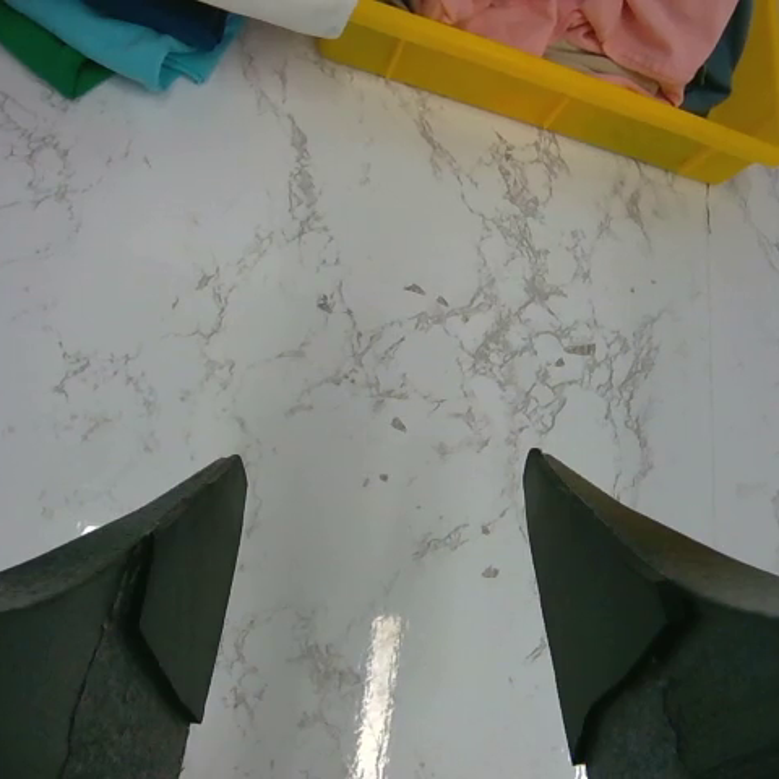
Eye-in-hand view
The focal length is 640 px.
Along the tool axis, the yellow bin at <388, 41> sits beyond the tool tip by 35.7 centimeters.
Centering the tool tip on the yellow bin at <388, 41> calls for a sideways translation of 0.2 centimeters to the right.
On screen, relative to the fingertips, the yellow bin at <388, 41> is higher.
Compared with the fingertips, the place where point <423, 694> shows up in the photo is lower.
